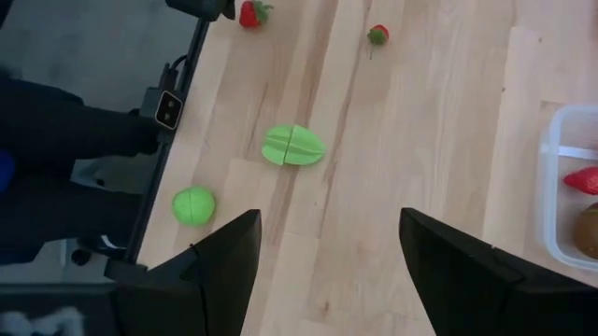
(1) Suppose a caption reads 'the brown oval fruit @ (586, 223) appears on the right side of the strawberry @ (256, 13)'. Is the caption in error?
Solution: No
(2) Once the image is turned upside down by a half-turn rotation, is the strawberry @ (256, 13) on the right or left of the brown oval fruit @ (586, 223)?
Solution: Right
